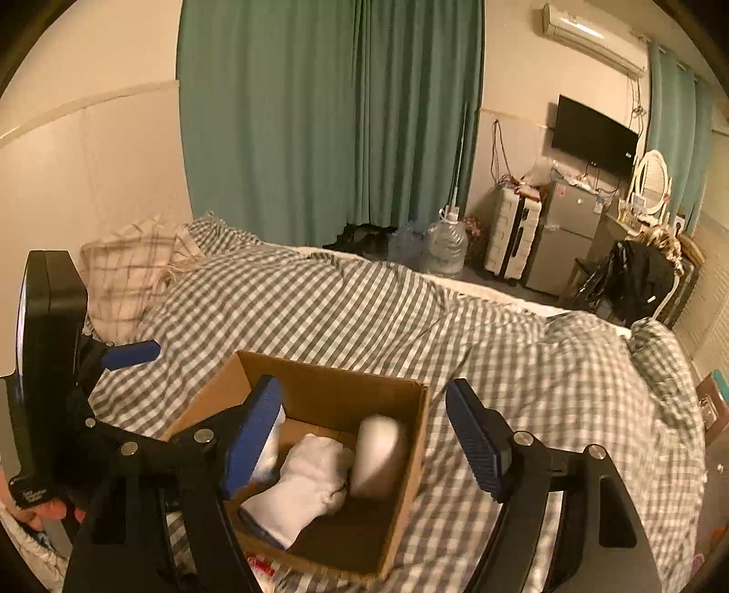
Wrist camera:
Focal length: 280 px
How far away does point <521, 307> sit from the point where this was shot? Approx. 55.9 centimeters
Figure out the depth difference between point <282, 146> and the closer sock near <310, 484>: Approx. 99.1 centimeters
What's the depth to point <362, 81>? Approx. 163.2 centimeters
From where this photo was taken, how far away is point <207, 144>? Approx. 78.2 centimeters
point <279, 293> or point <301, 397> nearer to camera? Point <301, 397>
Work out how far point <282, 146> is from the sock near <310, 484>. Approx. 143.4 centimeters
